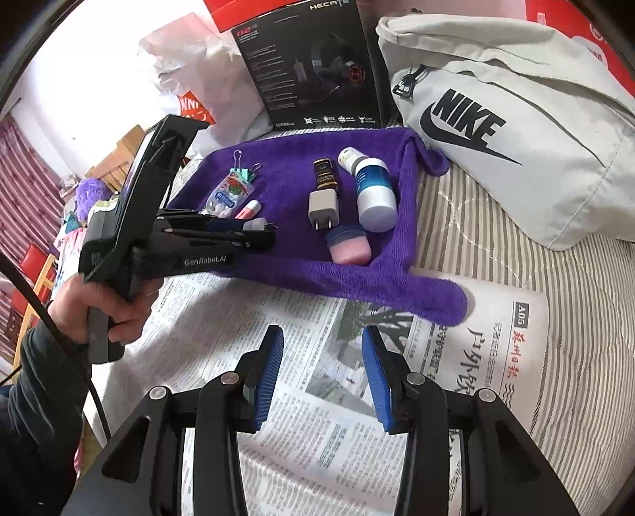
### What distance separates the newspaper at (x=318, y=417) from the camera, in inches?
6.1 in

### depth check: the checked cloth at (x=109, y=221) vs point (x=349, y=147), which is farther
I don't see a checked cloth.

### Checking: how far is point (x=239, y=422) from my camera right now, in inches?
2.5 in

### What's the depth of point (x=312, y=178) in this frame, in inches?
11.5 in

